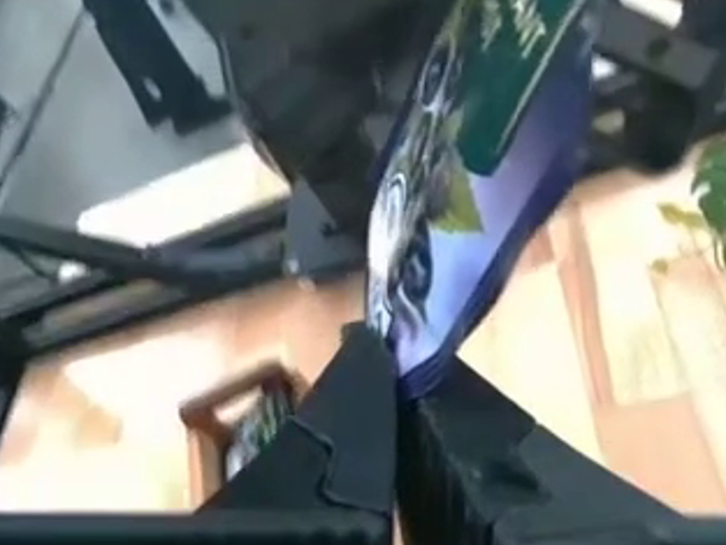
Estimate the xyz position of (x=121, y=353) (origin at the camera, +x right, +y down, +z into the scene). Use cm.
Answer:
(-19.9, 6.7, 61.1)

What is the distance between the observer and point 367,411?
0.263ft

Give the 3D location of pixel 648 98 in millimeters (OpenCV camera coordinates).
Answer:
(72, -44, 196)

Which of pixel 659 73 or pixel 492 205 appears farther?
pixel 659 73

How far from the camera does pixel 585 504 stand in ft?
0.208

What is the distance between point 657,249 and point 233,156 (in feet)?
1.356

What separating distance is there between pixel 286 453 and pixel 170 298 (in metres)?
0.552

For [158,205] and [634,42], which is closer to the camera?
[634,42]

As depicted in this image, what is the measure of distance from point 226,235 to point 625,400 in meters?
0.337

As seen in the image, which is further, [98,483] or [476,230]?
[98,483]

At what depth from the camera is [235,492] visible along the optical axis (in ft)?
0.206

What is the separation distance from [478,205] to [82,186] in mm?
2946

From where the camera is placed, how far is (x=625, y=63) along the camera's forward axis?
0.614 ft

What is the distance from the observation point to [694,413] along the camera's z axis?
14.78 inches

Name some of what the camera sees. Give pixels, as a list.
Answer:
- dark blue sachet (481,98)

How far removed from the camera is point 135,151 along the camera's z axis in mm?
2789

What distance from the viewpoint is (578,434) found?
396mm

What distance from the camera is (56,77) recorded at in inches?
141.55
